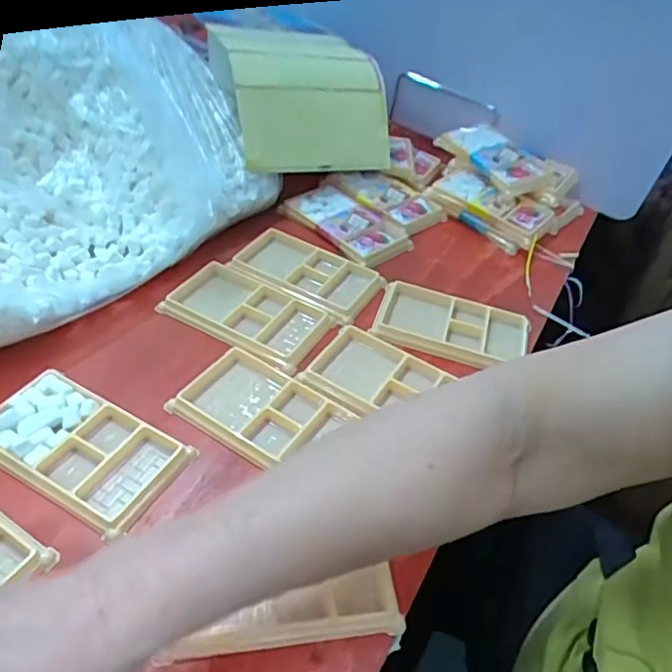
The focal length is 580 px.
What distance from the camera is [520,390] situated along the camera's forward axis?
11.39 inches

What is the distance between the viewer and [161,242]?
1.751 feet

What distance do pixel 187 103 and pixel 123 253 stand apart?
0.185m

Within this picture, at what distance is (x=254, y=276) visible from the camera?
530 mm

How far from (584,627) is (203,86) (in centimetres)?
60.9

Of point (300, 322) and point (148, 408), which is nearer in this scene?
point (148, 408)

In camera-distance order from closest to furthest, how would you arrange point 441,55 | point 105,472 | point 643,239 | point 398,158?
point 105,472 → point 441,55 → point 398,158 → point 643,239

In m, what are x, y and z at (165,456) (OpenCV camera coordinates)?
(-0.118, 0.084, 0.399)

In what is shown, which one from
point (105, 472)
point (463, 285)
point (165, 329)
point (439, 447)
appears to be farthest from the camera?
point (463, 285)

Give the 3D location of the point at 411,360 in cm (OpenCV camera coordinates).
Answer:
(6.3, 2.1, 47.7)

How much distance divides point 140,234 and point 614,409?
435 mm

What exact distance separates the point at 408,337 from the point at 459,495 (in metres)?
0.227

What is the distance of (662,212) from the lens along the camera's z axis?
45.67 inches

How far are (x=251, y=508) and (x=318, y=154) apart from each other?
518mm

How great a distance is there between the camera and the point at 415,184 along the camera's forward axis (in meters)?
0.693

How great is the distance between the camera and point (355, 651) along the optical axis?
323mm

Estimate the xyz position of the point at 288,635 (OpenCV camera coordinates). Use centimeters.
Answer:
(-2.6, 16.6, 32.0)

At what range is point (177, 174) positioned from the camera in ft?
1.851

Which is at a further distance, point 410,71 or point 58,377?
point 410,71

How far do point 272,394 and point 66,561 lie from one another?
0.177 meters

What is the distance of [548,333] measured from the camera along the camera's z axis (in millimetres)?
600

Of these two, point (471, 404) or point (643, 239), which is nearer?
point (471, 404)

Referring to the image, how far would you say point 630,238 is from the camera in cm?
116.3
